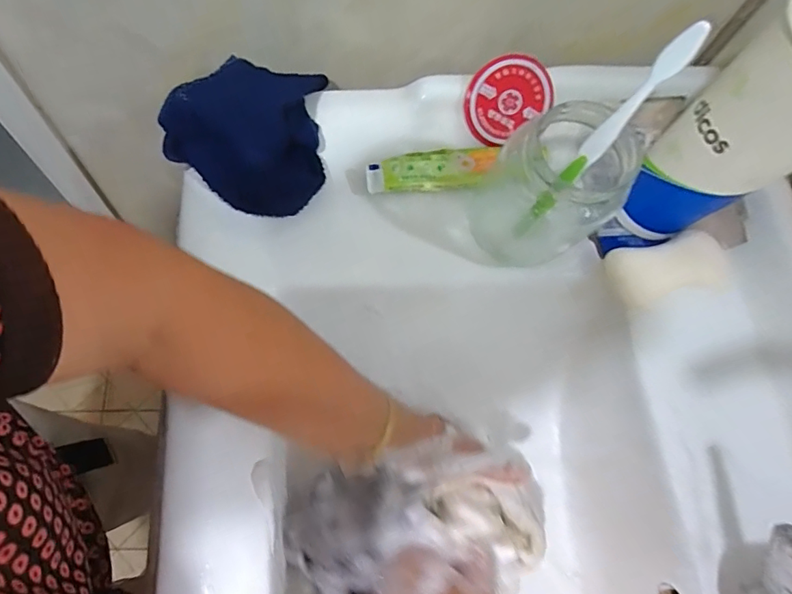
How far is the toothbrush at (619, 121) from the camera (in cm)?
30.9
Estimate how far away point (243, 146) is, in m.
0.340
